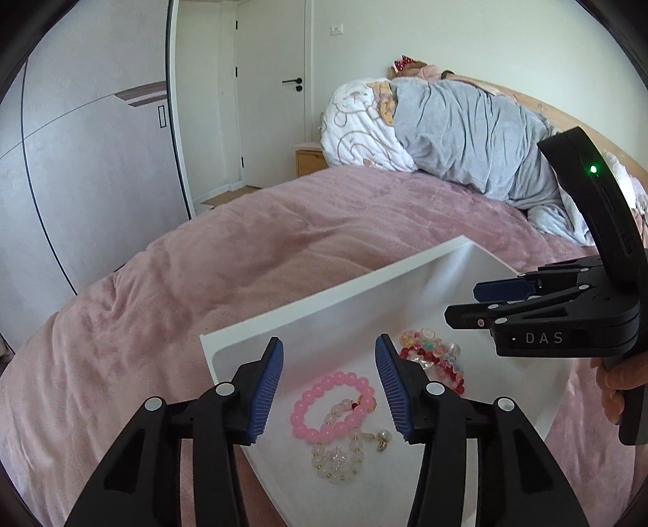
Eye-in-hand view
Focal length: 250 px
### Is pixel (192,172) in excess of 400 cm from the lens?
No.

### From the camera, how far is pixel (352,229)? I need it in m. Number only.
0.437

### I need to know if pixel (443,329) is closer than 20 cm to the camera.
No.

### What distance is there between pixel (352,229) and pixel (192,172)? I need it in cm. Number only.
204.0

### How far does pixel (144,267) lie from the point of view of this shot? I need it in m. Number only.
0.283

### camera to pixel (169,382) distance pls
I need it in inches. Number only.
7.6

